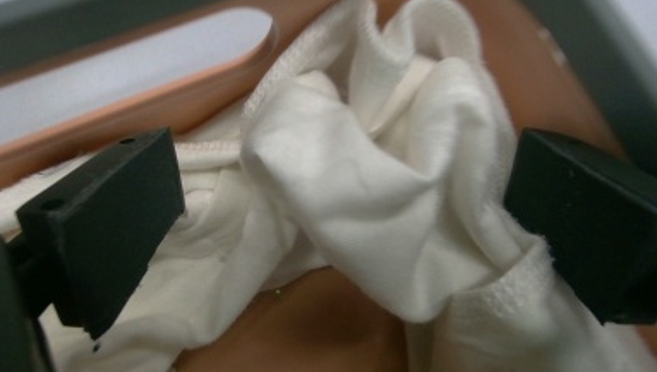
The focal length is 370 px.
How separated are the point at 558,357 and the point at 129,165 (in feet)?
0.293

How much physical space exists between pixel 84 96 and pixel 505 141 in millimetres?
151

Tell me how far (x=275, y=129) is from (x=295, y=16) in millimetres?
33

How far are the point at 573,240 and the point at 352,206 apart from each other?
0.125 ft

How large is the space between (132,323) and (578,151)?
101mm

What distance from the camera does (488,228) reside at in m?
0.077

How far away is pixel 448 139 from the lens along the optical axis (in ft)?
0.233

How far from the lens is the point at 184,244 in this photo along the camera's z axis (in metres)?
0.101

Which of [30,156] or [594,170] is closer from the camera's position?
[594,170]

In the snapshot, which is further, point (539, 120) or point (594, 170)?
point (539, 120)

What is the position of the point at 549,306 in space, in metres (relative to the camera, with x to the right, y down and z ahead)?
(0.040, 0.021, 0.068)

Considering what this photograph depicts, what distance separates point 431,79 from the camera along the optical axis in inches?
2.92

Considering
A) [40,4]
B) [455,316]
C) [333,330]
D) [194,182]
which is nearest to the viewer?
[40,4]

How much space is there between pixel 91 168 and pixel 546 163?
0.086 metres

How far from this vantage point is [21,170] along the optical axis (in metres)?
0.091

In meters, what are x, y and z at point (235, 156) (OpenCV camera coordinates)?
(-0.026, -0.008, 0.103)

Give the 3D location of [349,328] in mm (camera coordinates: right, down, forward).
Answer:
(7, 50, 131)

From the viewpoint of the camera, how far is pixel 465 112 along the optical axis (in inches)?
2.83

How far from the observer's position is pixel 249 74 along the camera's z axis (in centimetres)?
10.0

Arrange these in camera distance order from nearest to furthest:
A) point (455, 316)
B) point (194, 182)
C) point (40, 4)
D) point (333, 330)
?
point (40, 4), point (455, 316), point (194, 182), point (333, 330)

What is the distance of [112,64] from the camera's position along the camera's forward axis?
14.7 centimetres

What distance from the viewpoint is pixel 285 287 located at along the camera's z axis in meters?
0.131
